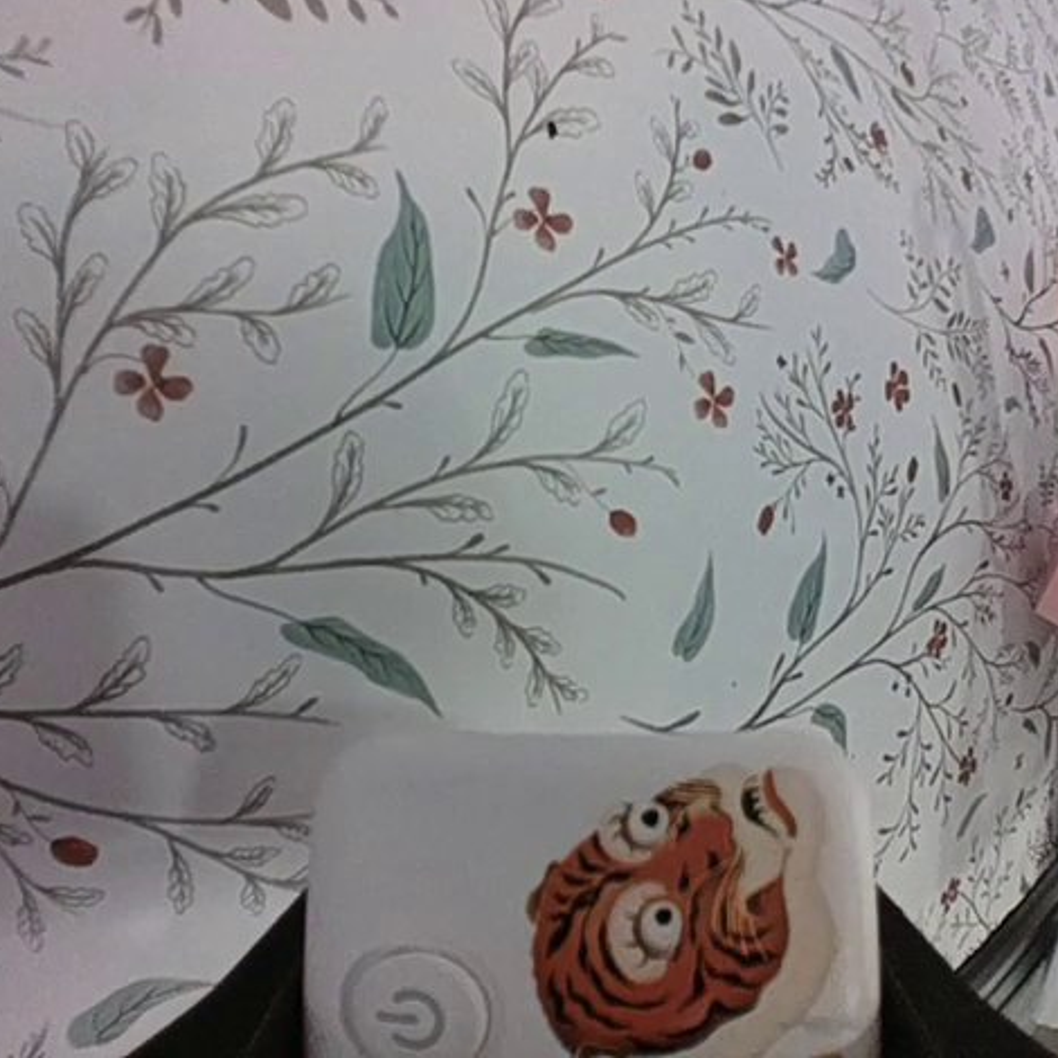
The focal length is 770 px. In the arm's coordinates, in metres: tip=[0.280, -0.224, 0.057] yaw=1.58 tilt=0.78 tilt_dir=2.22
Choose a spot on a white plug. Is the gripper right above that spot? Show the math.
White plug: pixel (586, 892)
Going straight down, the gripper lands at: (404, 780)
Offset right in the image ~ -0.018 m, ignoring height (the point only appears right of the landing spot because of the viewpoint)
Offset up in the image ~ 0.017 m, ignoring height (the point only appears below the landing spot because of the viewpoint)
Image right, in the arm's axes = (cos(yaw), sin(yaw)) = (cos(1.58), sin(1.58)) = (-0.009, 1.000)
Image up, in the arm's axes = (-sin(yaw), cos(yaw)) = (-1.000, -0.009)
Move = offset right * image right + offset up * image up = -0.018 * (-0.009, 1.000) + 0.017 * (-1.000, -0.009) = (-0.017, -0.018) m
Target = tip + move = (0.280, -0.224) + (-0.017, -0.018) = (0.263, -0.242) m
Distance to move = sqrt((-0.017)**2 + (-0.018)**2) = 0.025 m
Lined up (within 0.02 m)? 0.025 >= 0.02, so no
